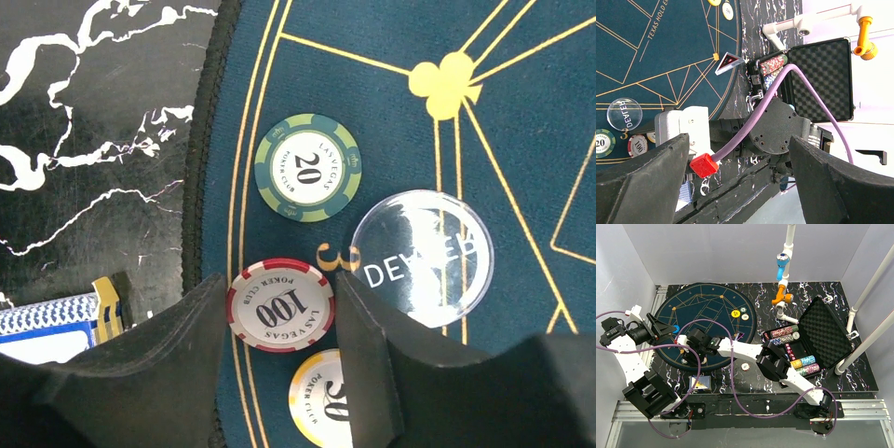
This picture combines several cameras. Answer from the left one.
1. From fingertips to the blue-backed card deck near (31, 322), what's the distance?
10.3 centimetres
